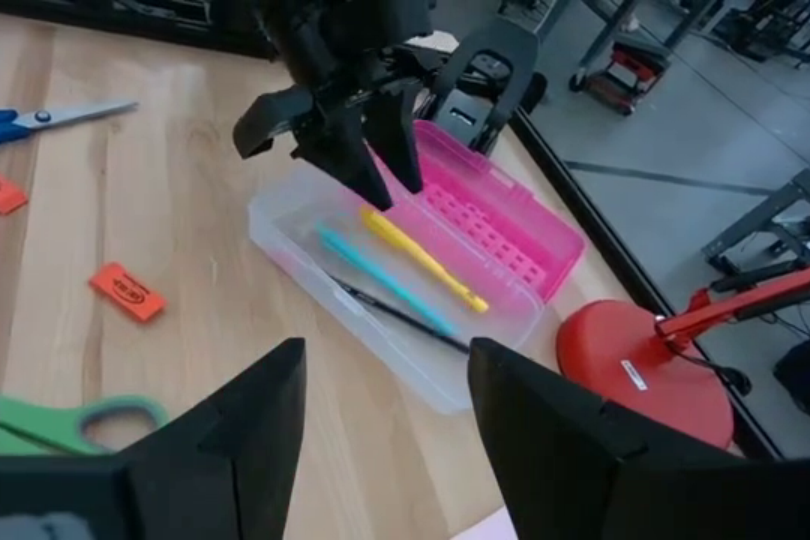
Is the horizontal gap from the green scissors to the left edge bigger than half the image width? no
Which direction, left or right, do you sweep the green scissors to get it closer to the gripper, as the camera sees it? right
